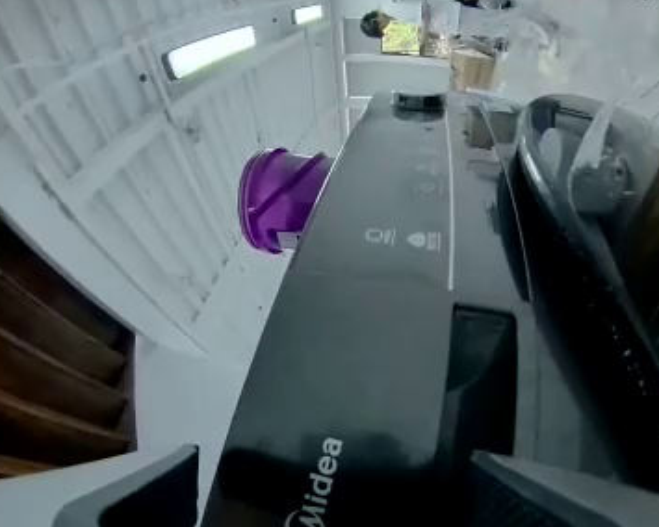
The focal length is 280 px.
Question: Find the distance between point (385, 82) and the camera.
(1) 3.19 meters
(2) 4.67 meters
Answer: 2

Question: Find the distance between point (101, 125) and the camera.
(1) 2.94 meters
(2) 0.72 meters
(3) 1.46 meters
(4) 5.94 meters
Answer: 3

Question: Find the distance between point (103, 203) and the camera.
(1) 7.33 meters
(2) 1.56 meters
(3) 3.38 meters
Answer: 2

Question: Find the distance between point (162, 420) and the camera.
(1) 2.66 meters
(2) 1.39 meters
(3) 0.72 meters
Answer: 2

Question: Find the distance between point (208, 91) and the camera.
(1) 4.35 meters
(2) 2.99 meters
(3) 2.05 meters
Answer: 3

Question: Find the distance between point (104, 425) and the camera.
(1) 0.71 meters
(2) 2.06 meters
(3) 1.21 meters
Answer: 3

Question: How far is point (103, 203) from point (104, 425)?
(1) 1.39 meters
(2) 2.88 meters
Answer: 1

